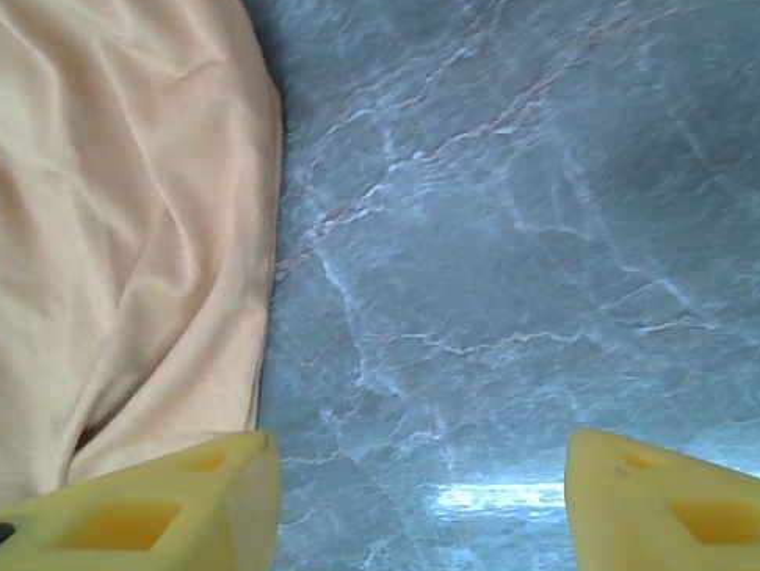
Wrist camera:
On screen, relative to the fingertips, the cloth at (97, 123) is higher.
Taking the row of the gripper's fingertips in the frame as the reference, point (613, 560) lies below it.
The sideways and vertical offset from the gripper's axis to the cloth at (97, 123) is 9.2 centimetres left and 2.4 centimetres up.
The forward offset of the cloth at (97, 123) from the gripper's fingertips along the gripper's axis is 10.0 centimetres.
